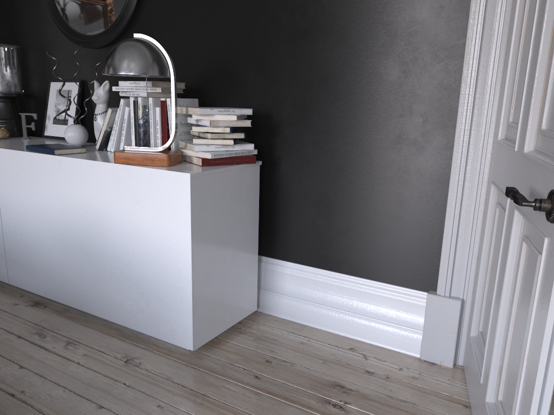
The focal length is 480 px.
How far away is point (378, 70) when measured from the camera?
2202mm

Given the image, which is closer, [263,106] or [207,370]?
[207,370]

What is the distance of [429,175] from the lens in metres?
2.18

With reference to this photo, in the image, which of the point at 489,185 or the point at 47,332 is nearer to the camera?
the point at 489,185

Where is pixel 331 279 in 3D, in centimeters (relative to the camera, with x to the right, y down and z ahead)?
(29, 33, 252)

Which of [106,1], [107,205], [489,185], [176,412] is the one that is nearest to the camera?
[176,412]

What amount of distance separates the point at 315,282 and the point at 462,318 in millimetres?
751

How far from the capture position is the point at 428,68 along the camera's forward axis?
6.86ft

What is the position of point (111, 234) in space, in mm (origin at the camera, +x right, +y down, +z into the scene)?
(-820, 88, 2379)

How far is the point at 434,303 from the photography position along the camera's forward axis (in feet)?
7.32

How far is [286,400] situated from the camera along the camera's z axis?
1.97 m

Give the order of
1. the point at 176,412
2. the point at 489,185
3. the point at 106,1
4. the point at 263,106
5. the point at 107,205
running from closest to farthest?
the point at 176,412 < the point at 489,185 < the point at 107,205 < the point at 263,106 < the point at 106,1

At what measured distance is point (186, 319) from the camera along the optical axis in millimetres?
2226

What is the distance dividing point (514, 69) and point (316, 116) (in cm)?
92

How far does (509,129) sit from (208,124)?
1285 mm

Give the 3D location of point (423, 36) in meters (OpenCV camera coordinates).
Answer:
(0.64, -0.78, 2.08)

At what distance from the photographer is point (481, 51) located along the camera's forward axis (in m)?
1.96

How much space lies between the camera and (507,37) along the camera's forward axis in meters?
1.92

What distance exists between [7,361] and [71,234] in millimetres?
681

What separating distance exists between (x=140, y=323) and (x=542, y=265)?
1.86m

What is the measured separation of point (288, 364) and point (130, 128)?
1.53 meters

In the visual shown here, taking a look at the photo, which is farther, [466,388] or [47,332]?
[47,332]

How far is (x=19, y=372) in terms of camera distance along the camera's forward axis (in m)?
2.11
